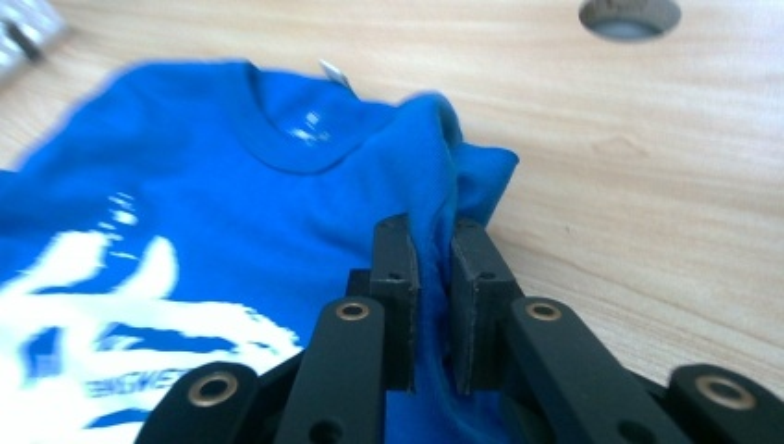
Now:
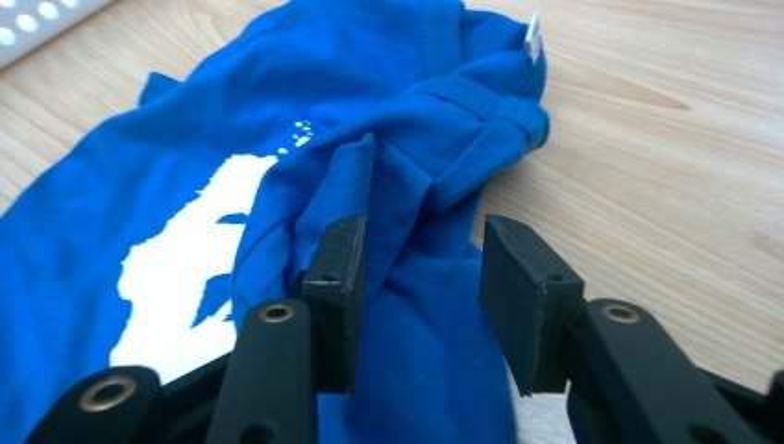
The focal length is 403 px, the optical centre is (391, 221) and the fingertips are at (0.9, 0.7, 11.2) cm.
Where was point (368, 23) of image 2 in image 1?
[175, 94]
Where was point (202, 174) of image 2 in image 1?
[29, 254]
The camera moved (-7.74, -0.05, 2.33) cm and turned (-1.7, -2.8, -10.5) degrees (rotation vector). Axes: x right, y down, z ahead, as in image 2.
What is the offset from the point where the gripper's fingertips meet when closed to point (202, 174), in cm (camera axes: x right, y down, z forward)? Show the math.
Same point in image 1: (29, 254)
Lens distortion: small
Without the rotation = (29, 254) rotated by (1.7, 2.8, 10.5) degrees = (64, 179)
Parallax in x = 64 − 202 = -138 px
Pixels from centre = 64 − 391 = -327 px
Depth = (focal length × move right − pixels from centre × move ahead) ÷ parallax = (403 × (-7.74) − (-327) × 2.33) ÷ (-138) = (-3119.22 − (-761.91)) ÷ (-138) = -2357.31 ÷ (-138) = 17.1 cm
Right of the camera = (x − centre x) × depth ÷ focal length = (202 − 391) × 17.1 ÷ 403 = -8.0 cm
Down from the camera = (y − centre y) × depth ÷ focal length = (174 − 221) × 17.1 ÷ 403 = -2.0 cm
From the fingertips = (right, down, depth) − fingertips = (-8.0, -2.0, 17.1) − (0.9, 0.7, 11.2) = (-8.9, -2.7, 5.9) cm
Would the fingertips close on that exact spot? no
